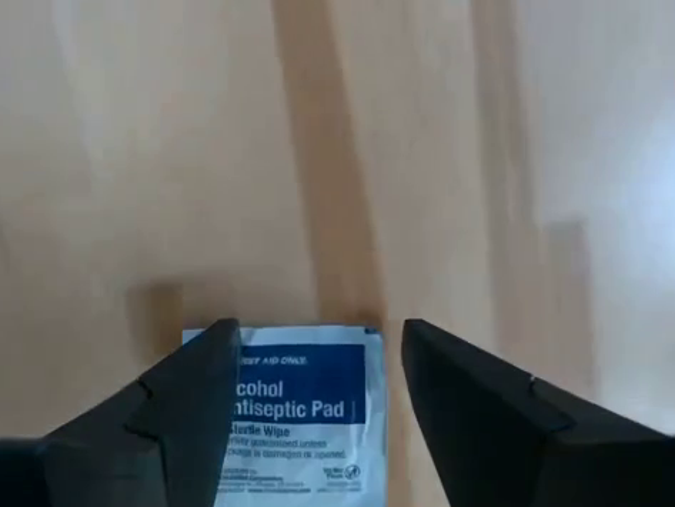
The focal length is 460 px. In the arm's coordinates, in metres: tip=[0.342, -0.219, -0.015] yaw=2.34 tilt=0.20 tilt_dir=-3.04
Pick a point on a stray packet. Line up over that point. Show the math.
Stray packet: at (304, 463)
Going straight down, the gripper lands at: (327, 336)
Error right in the image: about -0.008 m
Error up in the image: about -0.020 m
Image right, in the arm's axes = (cos(yaw), sin(yaw)) = (cos(2.34), sin(2.34)) = (-0.696, 0.718)
Image up, in the arm's axes = (-sin(yaw), cos(yaw)) = (-0.718, -0.696)
Move = error right * image right + error up * image up = -0.008 * (-0.696, 0.718) + (-0.020) * (-0.718, -0.696) = (0.020, 0.008) m
Target = tip + move = (0.342, -0.219) + (0.020, 0.008) = (0.362, -0.211) m
Distance to move = sqrt(0.020^2 + 0.008^2) = 0.022 m
Lined up already (within 0.02 m)? 0.022 >= 0.02, so no
